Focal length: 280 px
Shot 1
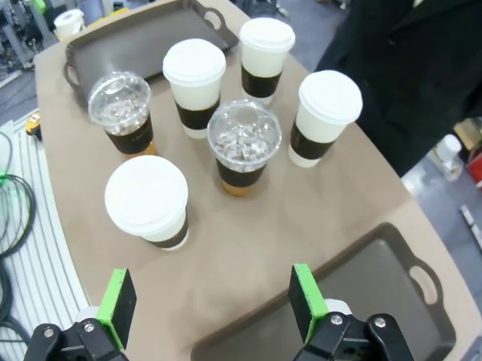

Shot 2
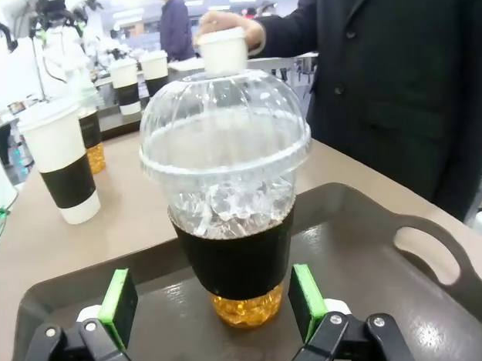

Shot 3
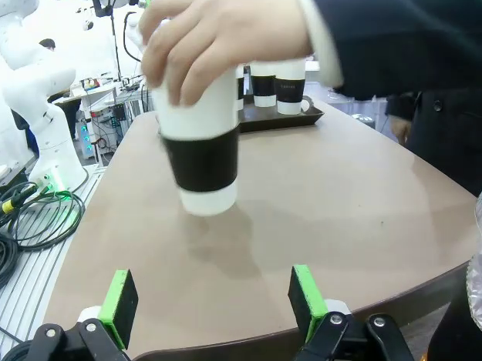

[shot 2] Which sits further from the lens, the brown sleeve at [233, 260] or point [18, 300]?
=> Point [18, 300]
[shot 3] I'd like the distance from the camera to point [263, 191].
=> 394 millimetres
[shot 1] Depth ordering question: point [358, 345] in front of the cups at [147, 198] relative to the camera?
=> Yes
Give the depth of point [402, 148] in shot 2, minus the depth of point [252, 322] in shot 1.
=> 62 millimetres
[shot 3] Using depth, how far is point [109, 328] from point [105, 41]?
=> 2687 millimetres
